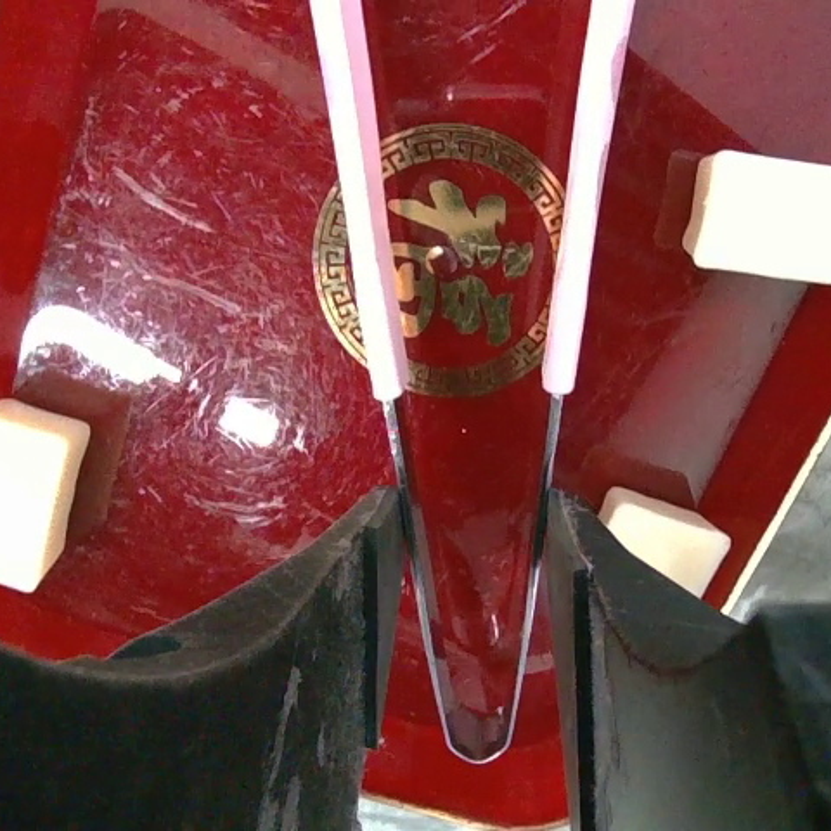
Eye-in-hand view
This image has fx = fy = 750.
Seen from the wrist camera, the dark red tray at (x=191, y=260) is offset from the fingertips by 5.8 cm left.
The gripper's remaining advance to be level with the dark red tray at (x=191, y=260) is 3.9 cm.
